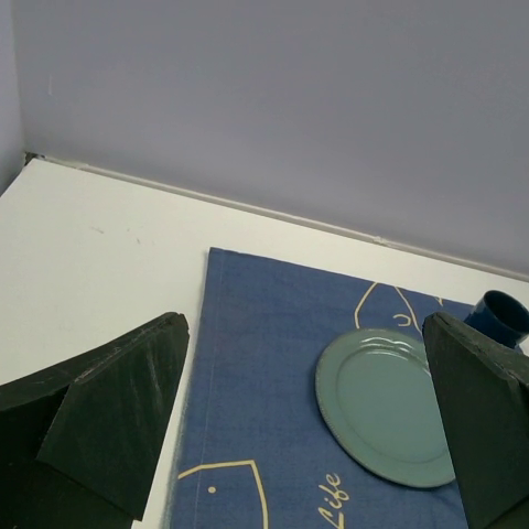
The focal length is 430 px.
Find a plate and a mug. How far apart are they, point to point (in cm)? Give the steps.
Plate: at (375, 391), depth ≈ 54.7 cm
Mug: at (499, 316), depth ≈ 68.4 cm
Difference across the image ≈ 23.0 cm
Depth difference = 68.4 − 54.7 = 13.7 cm
Straight-line distance = √(difference across the image² + depth difference²) = √(23.0² + 13.7²) = 26.8 cm
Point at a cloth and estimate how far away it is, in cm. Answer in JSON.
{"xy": [261, 463], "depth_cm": 43.0}
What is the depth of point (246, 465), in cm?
42.4
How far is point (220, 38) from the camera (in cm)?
59.1
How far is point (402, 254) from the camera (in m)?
0.825
